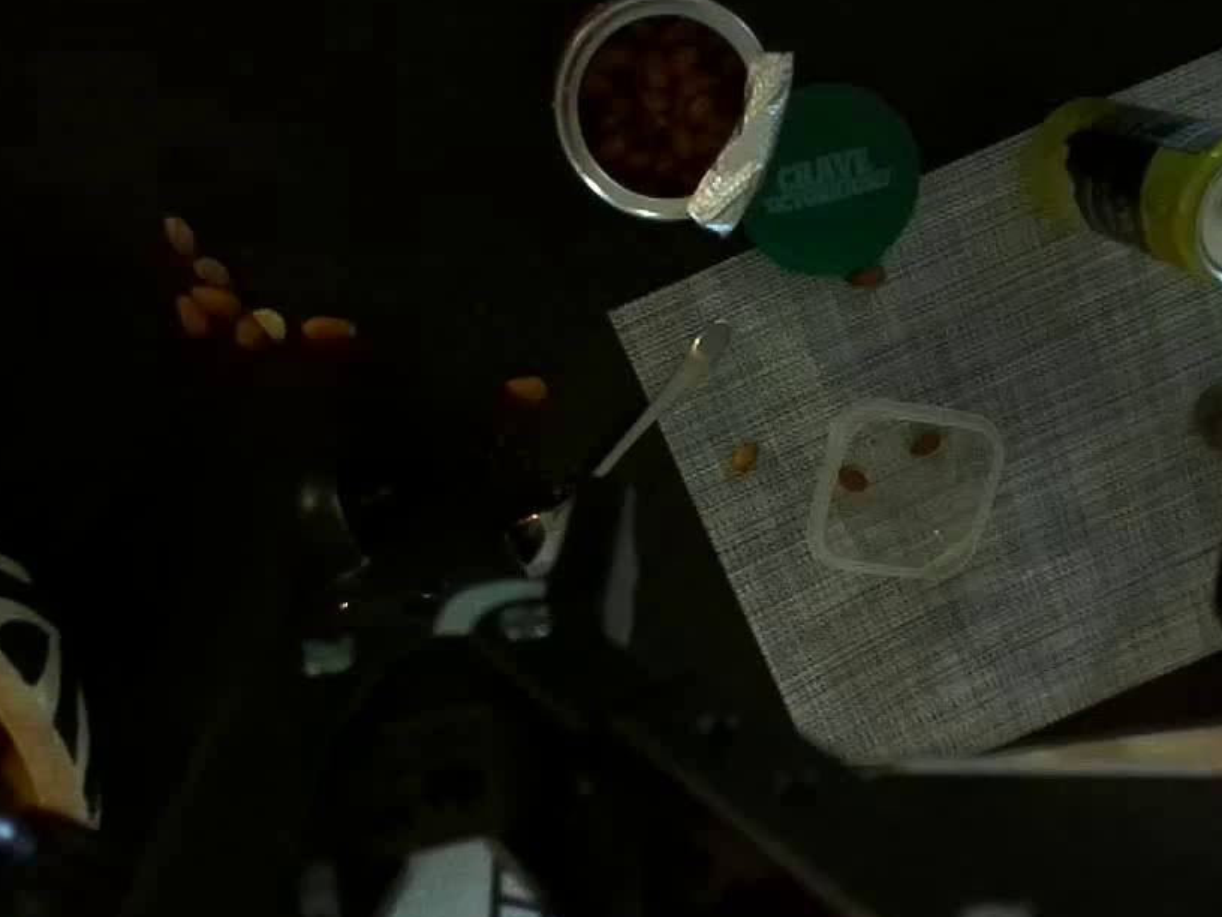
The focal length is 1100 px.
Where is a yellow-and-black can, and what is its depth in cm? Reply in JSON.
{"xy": [1165, 192], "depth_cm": 39.9}
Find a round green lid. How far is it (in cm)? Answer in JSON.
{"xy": [836, 176], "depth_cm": 48.9}
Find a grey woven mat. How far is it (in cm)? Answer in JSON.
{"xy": [1098, 474], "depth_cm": 58.1}
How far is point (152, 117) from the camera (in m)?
0.448
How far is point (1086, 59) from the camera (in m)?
0.503
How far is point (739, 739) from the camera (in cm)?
9.1
